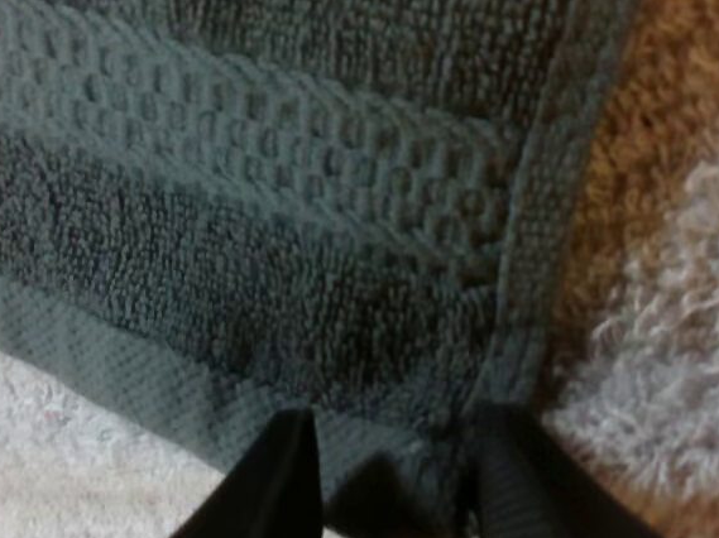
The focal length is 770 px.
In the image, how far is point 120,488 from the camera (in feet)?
0.587

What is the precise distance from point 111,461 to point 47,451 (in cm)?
2.1

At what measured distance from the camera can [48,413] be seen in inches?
6.91

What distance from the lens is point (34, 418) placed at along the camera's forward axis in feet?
0.586

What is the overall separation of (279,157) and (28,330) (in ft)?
0.273

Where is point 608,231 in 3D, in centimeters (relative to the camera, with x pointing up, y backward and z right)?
(0.5, -11.2, 3.6)

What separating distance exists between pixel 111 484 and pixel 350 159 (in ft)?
0.354

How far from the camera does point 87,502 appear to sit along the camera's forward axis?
185mm

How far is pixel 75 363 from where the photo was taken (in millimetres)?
168

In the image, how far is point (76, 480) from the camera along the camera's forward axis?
0.185 metres

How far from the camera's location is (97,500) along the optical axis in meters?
0.183

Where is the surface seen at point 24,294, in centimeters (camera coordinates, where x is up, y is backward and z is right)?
(-0.6, -16.8, -7.3)

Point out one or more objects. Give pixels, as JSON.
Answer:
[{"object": "towel", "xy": [259, 230]}]

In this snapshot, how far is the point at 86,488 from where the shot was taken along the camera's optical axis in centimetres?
18.4
